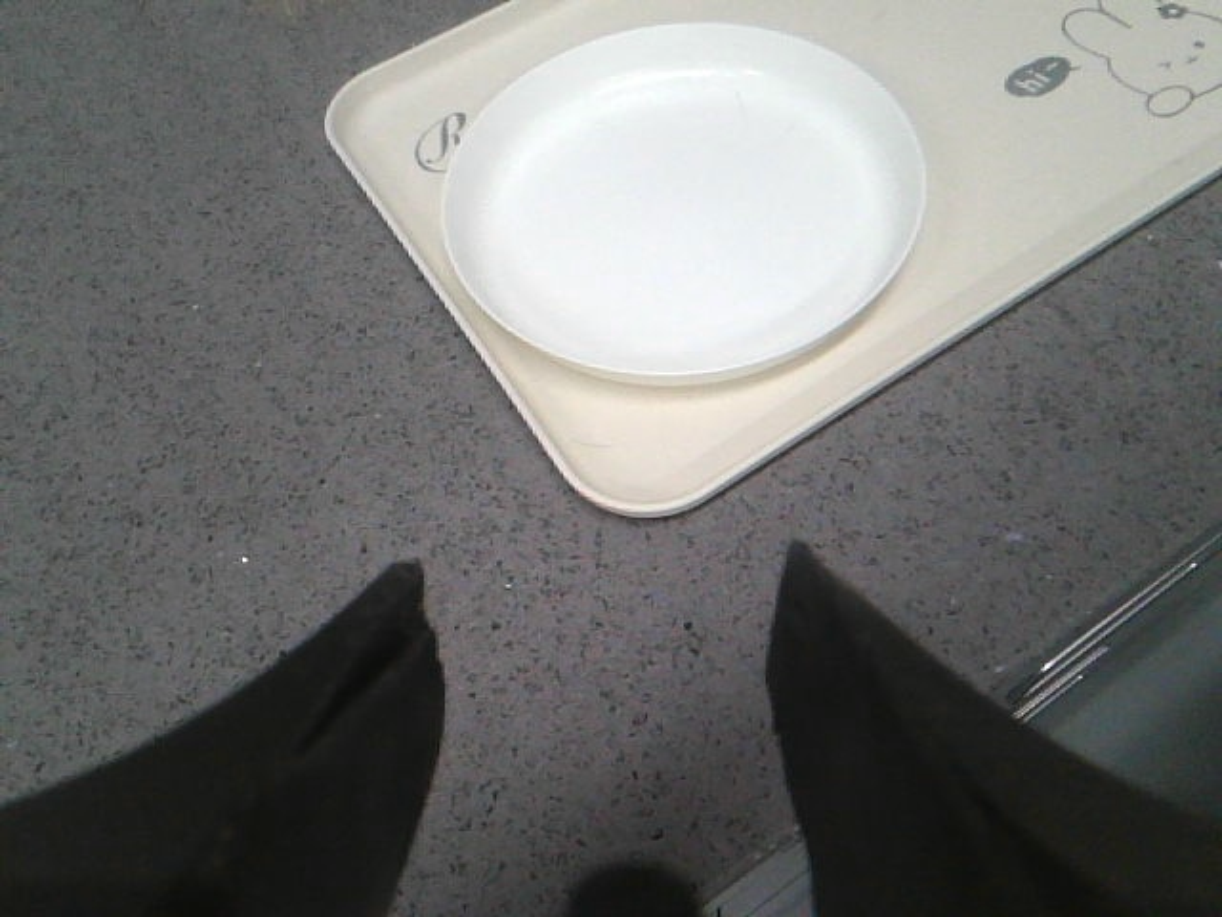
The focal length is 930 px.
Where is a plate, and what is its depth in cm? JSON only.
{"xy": [676, 201], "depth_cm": 37.6}
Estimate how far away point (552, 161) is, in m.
0.397
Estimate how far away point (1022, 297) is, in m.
0.335
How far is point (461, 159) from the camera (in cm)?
38.1
